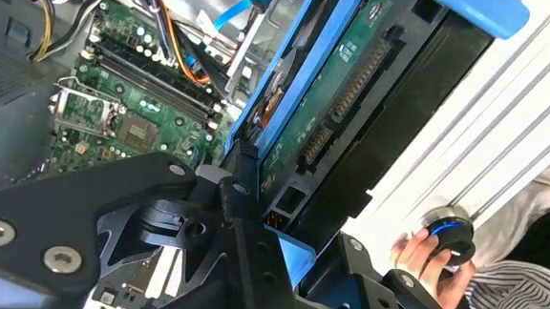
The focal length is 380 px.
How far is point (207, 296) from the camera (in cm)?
8.1
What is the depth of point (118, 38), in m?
0.399
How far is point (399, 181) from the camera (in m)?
0.491
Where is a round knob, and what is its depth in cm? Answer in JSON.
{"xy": [448, 222], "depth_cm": 48.6}
